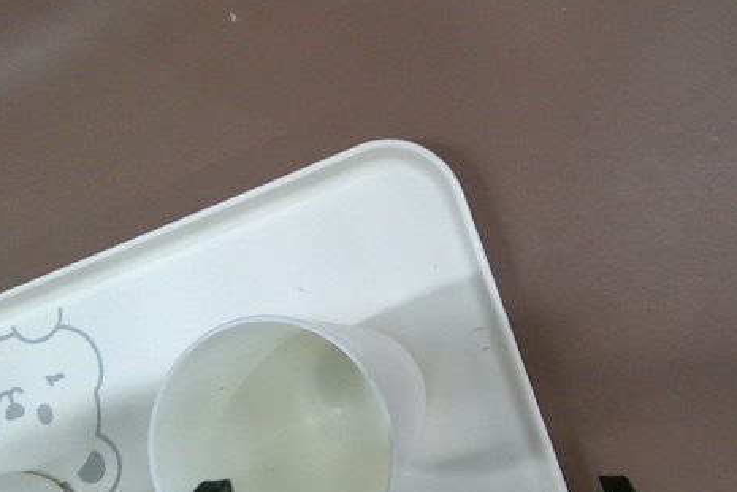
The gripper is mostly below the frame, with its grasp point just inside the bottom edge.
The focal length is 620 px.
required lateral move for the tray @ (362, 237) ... left
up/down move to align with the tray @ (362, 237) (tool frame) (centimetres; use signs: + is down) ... -6.0
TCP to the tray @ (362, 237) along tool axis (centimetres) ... 10.2
